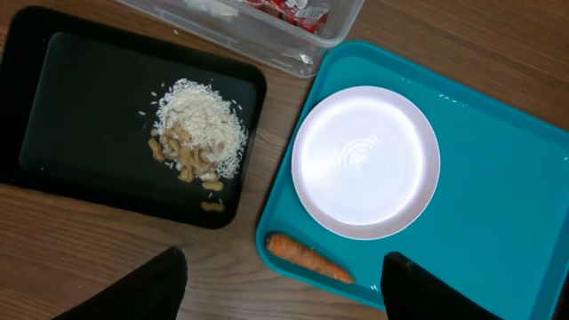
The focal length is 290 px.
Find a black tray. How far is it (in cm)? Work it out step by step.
Pixel: (53, 106)
Edge pixels: (102, 203), (143, 35)
Size in the image = sqrt((143 - 102)^2 + (203 - 35)^2) = 173 px
True size ≈ 19.9 cm
Depth = focal length * true size / size in the image = 290 * 19.9 / 173 = 33.4 cm
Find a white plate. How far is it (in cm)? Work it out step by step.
Pixel: (364, 162)
Edge pixels: (331, 231), (399, 95)
Size in the image = sqrt((399 - 331)^2 + (231 - 95)^2) = 152 px
True size ≈ 18.8 cm
Depth = focal length * true size / size in the image = 290 * 18.8 / 152 = 35.9 cm
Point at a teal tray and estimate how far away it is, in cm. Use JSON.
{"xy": [498, 221], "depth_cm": 39.2}
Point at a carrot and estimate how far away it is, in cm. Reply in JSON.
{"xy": [306, 258], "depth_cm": 34.3}
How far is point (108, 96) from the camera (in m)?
0.341
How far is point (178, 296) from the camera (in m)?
0.089
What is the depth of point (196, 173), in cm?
34.5
